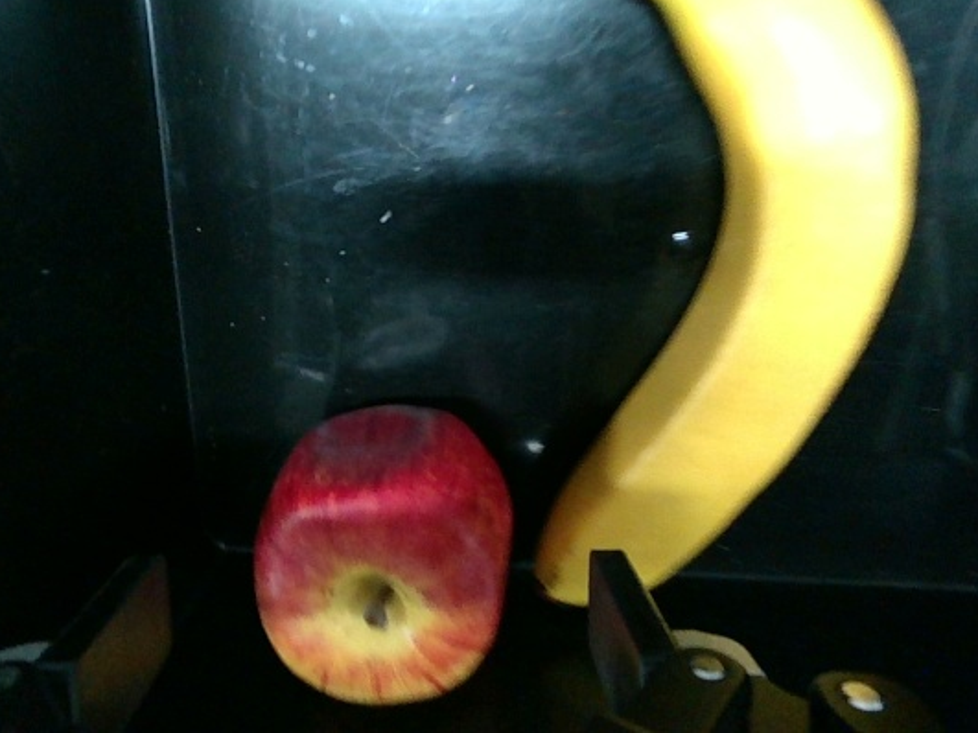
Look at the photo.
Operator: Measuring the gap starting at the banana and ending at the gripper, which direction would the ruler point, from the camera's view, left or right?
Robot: Left.
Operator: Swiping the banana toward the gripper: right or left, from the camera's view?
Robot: Left.
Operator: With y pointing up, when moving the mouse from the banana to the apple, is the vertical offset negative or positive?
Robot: Negative.
